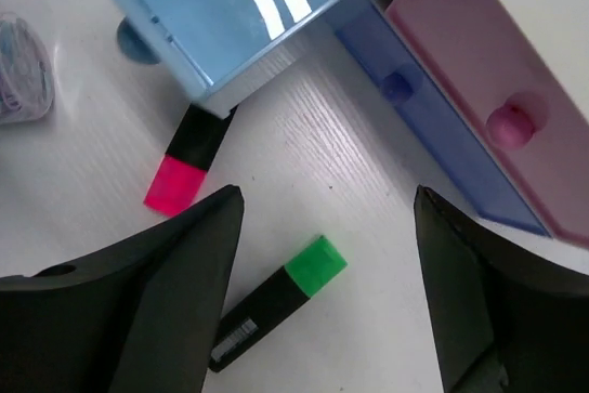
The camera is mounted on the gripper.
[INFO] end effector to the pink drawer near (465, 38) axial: 54 mm
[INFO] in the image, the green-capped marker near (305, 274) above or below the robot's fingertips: Below
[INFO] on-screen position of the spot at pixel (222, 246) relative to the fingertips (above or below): Below
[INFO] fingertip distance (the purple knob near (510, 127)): 79 mm
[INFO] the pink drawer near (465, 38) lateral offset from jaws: Right 51 mm
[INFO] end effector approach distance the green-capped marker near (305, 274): 25 mm
